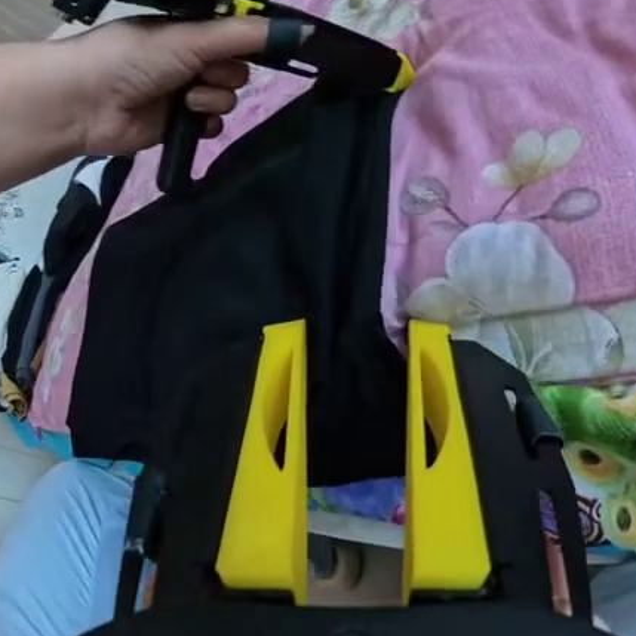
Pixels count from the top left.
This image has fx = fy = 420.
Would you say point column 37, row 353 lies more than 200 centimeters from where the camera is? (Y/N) N
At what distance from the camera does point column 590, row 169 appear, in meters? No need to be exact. 0.13 meters
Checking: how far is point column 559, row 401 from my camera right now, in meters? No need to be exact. 0.13 meters
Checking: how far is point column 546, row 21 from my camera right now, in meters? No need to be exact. 0.18 meters
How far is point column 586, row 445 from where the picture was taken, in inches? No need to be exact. 5 inches
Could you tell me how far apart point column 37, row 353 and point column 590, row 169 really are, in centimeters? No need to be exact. 95 centimeters
